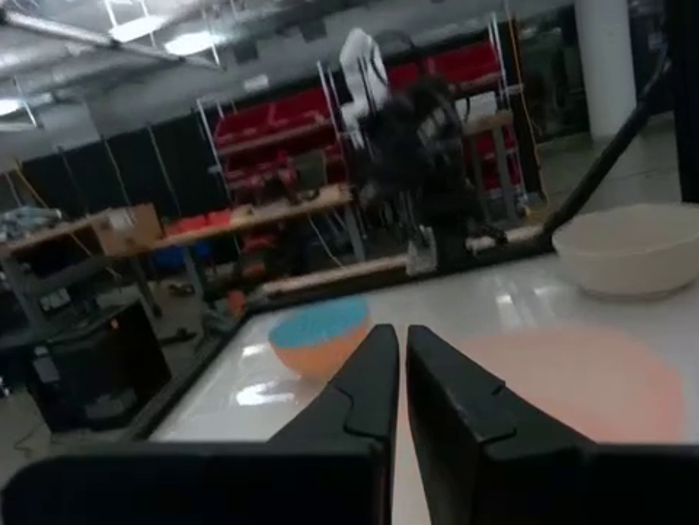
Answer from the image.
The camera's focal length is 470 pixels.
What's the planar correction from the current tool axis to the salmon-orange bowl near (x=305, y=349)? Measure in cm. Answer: Move 8.2 cm to the left and 20.8 cm down.
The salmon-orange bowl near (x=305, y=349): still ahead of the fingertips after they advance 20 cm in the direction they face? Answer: yes
